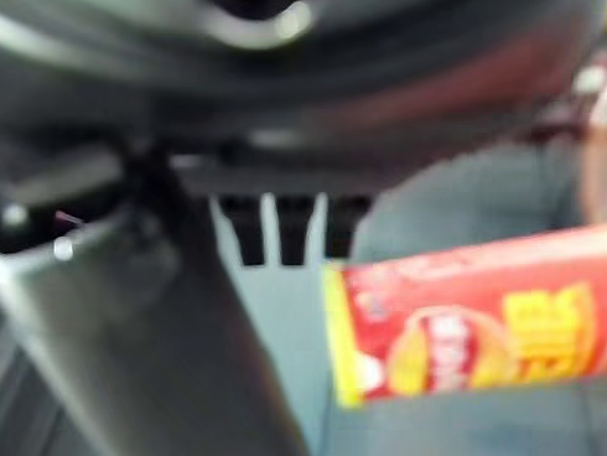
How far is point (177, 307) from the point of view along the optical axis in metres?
0.066

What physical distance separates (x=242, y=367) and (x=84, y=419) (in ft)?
0.112

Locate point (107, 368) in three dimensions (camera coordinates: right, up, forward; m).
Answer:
(-0.036, -0.025, 0.065)

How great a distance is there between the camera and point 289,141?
53mm

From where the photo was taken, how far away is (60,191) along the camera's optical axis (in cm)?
5.3

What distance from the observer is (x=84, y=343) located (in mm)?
62

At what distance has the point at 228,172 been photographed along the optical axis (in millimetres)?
63

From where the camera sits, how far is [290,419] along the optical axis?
0.316ft

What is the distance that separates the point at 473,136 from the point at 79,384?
80 mm

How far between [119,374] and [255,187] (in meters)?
0.043

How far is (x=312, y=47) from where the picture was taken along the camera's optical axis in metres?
0.049

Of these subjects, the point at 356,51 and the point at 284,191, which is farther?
the point at 284,191

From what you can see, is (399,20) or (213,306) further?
(213,306)

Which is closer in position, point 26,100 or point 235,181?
point 26,100

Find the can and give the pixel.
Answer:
(491, 340)

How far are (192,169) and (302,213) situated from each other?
3.7cm

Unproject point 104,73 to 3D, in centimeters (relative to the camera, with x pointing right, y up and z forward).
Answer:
(-2.3, 1.7, 4.4)

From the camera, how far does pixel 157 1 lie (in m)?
0.044
